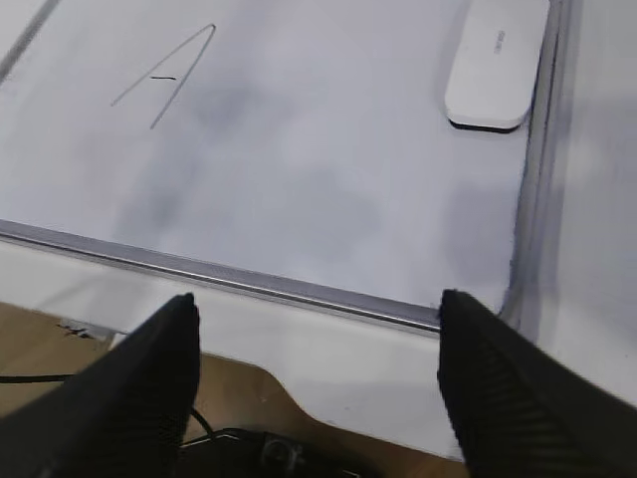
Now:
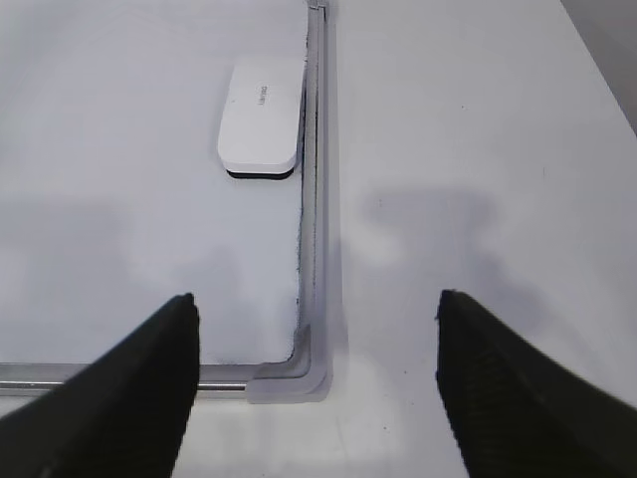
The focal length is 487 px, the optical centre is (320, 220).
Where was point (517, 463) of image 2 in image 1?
on the gripper
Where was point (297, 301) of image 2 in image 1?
[510, 263]
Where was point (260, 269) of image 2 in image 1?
[475, 224]
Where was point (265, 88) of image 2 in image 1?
[502, 33]
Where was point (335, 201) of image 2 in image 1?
[564, 162]
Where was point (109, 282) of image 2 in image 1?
[340, 216]
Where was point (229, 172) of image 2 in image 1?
[452, 123]
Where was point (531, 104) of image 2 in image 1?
out of view
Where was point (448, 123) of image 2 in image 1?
out of view
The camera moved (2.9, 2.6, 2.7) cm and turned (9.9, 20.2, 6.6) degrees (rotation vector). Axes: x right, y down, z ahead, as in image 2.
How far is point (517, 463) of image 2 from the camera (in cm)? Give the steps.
Match in image 1: it moves with the camera, so can't triangulate
Depth by eye ~ 8.0 cm
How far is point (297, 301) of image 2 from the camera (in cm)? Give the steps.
Match in image 1: (510, 263)
Lens distortion: small
With the camera's turn undone = (510, 263) rotated by (-9.9, -20.2, -6.6) degrees = (340, 333)
Parallax in x = 340 - 297 = 43 px
Pixels from centre = 340 - 320 = 20 px
Depth = (focal length * move right - pixels from centre * move ahead) / parallax = (487 * 2.9 - 20 * 2.7) / 43 = (1412.3 - 54) / 43 = 1358.3 / 43 = 31.6 cm
